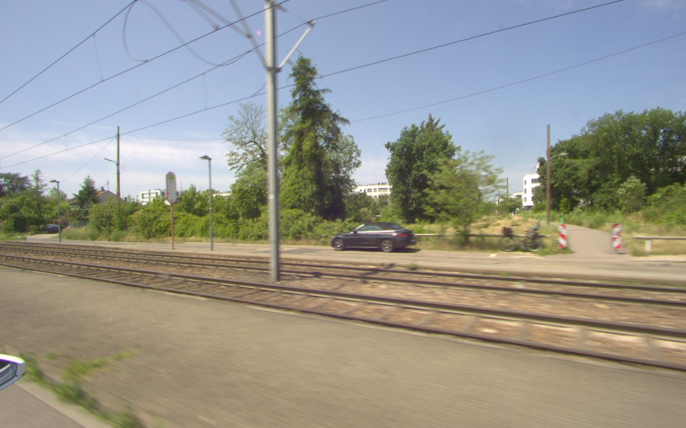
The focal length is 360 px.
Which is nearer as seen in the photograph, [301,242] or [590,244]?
[590,244]

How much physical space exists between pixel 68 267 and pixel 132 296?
9.26 metres

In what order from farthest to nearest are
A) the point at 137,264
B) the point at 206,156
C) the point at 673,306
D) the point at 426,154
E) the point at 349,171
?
1. the point at 426,154
2. the point at 349,171
3. the point at 206,156
4. the point at 137,264
5. the point at 673,306

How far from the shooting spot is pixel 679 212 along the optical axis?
33.9m

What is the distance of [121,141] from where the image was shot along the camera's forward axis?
39387 mm

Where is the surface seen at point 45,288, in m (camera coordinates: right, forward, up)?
(-6.38, 7.74, -1.54)

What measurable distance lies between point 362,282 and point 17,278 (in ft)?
28.8

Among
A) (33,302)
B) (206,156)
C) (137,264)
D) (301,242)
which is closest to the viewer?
(33,302)

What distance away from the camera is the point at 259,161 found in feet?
125

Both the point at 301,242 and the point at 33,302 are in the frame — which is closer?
the point at 33,302

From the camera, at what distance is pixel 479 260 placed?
13565mm

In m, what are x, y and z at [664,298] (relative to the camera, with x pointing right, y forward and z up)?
(6.29, 6.97, -1.59)

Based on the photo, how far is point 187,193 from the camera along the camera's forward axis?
200 feet

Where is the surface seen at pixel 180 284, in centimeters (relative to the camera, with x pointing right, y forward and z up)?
(-434, 964, -182)

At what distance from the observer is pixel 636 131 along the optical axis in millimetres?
48912

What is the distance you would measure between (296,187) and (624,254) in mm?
24153

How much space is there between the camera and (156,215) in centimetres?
3205

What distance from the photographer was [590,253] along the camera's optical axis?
15867 millimetres

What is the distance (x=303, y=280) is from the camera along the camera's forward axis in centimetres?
974

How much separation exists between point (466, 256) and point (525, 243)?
3822 mm

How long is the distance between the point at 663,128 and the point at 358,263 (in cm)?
5548

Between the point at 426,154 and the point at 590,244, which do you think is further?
the point at 426,154

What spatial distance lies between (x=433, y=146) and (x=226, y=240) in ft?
114
